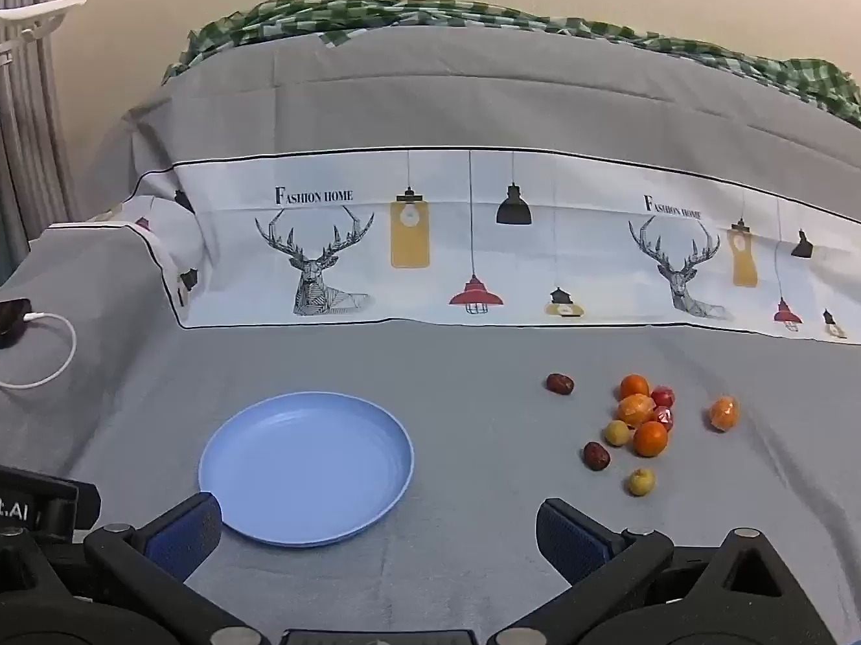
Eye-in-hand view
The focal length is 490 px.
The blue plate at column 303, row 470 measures 197 millimetres across.
